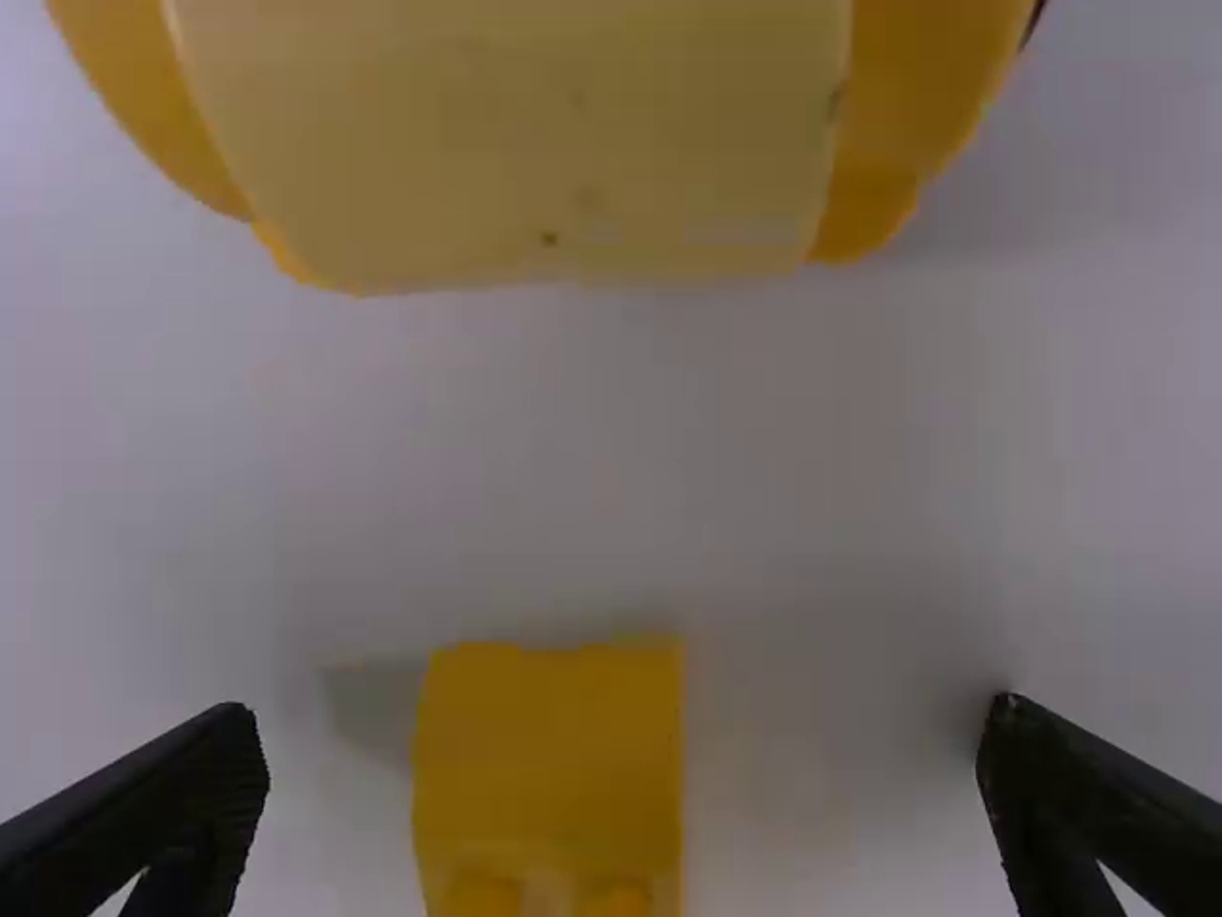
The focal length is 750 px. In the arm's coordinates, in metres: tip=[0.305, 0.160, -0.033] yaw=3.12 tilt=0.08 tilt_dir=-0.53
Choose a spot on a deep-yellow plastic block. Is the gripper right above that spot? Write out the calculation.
Deep-yellow plastic block: pixel (548, 774)
Spot straight below the gripper: (618, 742)
Offset right in the picture: about -0.006 m
Offset up in the picture: about 0.007 m, ignoring height (the point only appears below the landing spot because of the viewpoint)
Picture right, in the arm's axes = (cos(yaw), sin(yaw)) = (cos(3.12), sin(3.12)) = (-1.000, 0.022)
Picture up, in the arm's axes = (-sin(yaw), cos(yaw)) = (-0.022, -1.000)
Move = offset right * picture right + offset up * picture up = -0.006 * (-1.000, 0.022) + 0.007 * (-0.022, -1.000) = (0.006, -0.007) m
Target = tip + move = (0.305, 0.160) + (0.006, -0.007) = (0.311, 0.153) m
Length of the move = sqrt(0.006^2 + (-0.007)^2) = 0.009 m
Lined up (within 0.02 m)? 0.009 < 0.02, so yes
